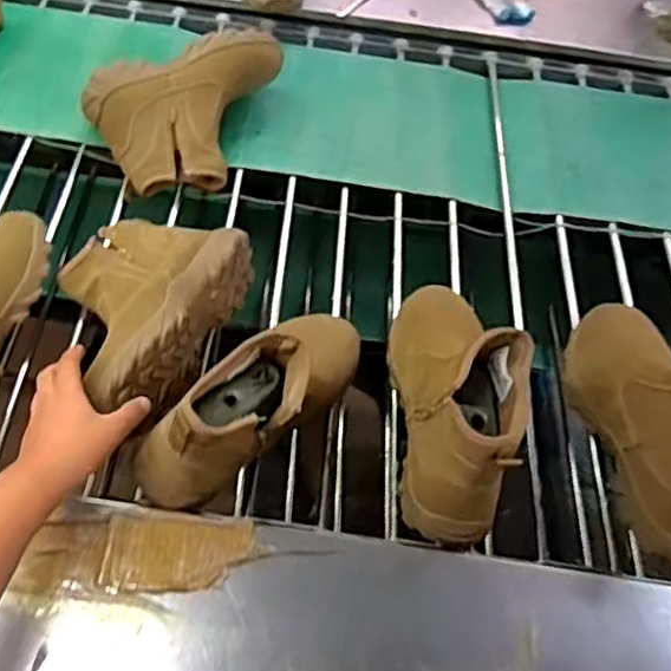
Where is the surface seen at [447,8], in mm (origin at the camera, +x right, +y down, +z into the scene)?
(164, -507, 1174)

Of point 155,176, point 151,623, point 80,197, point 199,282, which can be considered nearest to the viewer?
point 151,623

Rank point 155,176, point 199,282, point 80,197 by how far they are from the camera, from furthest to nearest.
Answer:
point 80,197, point 155,176, point 199,282

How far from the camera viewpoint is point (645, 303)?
967mm

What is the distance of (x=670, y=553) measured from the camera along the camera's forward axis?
0.729 metres

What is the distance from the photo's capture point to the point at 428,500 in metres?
0.701

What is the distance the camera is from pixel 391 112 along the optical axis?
1.052 m

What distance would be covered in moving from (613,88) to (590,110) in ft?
0.262

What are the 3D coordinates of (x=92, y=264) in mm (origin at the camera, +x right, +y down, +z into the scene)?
(-270, -79, 780)

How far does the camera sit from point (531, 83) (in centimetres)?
118.0

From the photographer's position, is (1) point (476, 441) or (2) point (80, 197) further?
(2) point (80, 197)

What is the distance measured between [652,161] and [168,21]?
744mm

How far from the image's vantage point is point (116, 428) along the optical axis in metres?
0.590

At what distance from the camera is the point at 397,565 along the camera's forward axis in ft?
2.168

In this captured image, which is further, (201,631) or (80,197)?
(80,197)

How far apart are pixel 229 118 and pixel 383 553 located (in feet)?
2.053

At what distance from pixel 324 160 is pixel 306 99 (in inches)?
4.43

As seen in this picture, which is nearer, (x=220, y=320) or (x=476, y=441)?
(x=476, y=441)

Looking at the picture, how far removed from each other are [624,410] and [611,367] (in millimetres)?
47

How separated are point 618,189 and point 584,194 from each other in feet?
0.183

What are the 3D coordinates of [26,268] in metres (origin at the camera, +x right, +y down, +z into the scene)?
(-0.330, -0.071, 0.743)

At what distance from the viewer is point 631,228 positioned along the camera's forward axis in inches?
41.03

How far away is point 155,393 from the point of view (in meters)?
0.693
